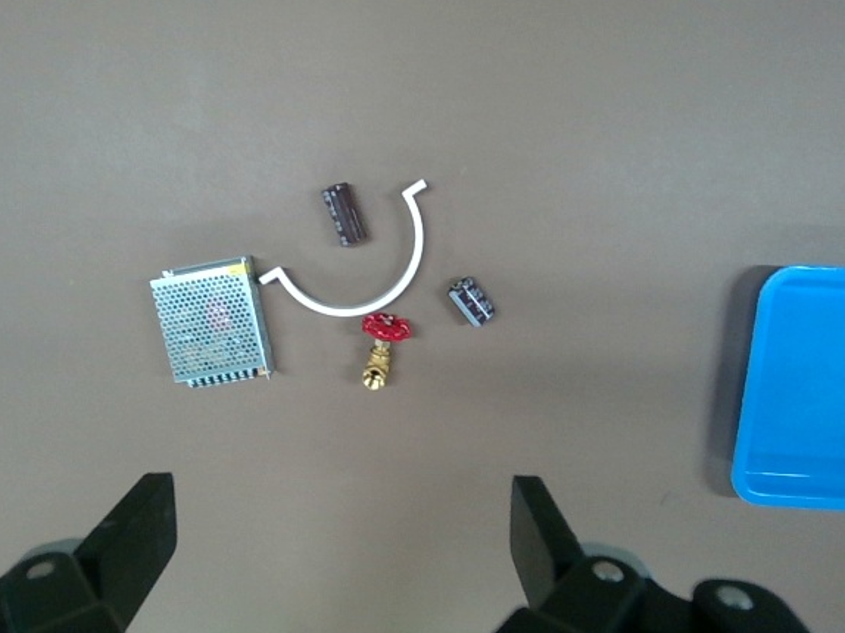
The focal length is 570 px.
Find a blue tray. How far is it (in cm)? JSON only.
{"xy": [791, 433], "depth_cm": 63.6}
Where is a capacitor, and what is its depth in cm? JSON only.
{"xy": [339, 197], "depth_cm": 58.1}
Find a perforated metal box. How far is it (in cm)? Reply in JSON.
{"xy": [208, 306], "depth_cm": 58.1}
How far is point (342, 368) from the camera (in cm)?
62.9
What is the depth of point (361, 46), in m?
0.58
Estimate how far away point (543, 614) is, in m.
0.09
